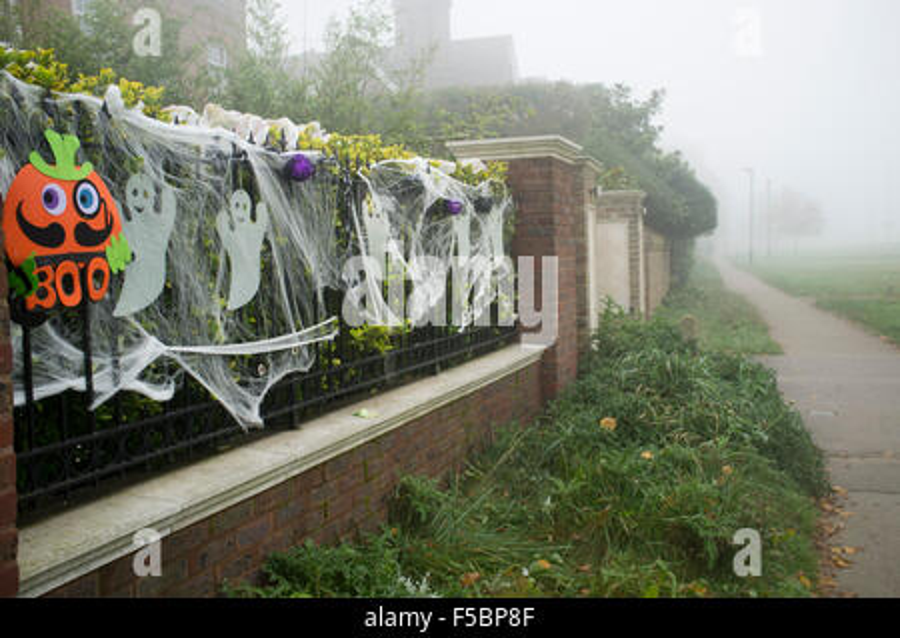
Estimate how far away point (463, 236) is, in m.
5.89
